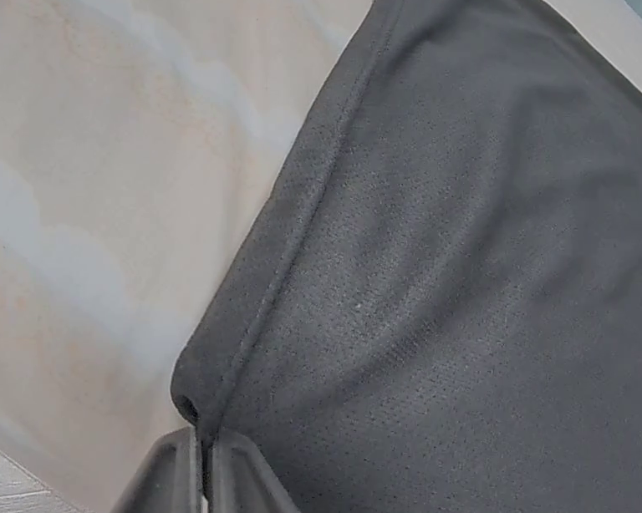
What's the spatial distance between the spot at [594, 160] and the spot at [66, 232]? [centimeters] They're about 26.3 cm apart.
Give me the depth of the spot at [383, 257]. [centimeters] 13.1 cm or so.
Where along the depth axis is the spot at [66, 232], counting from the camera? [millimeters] 94 mm.
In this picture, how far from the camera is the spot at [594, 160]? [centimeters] Looks like 23.3 cm.
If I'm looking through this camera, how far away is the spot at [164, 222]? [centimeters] I'd say 10.7 cm.
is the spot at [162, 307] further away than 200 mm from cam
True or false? false
